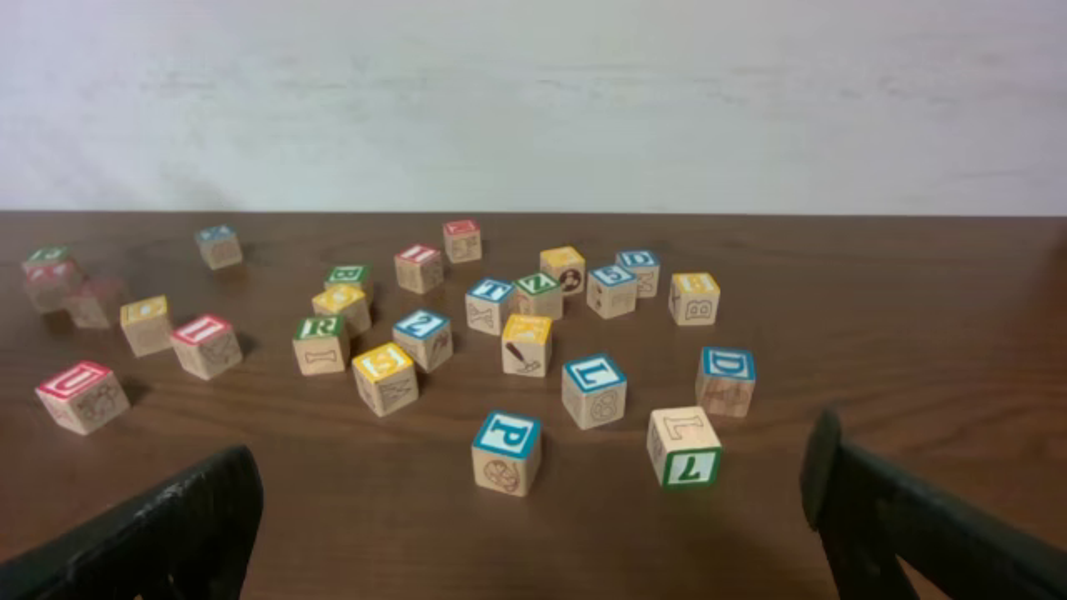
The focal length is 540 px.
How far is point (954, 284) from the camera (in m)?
0.480
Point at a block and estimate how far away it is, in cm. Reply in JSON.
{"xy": [505, 449], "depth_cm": 28.1}
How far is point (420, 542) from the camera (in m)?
0.272
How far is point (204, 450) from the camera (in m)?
0.326
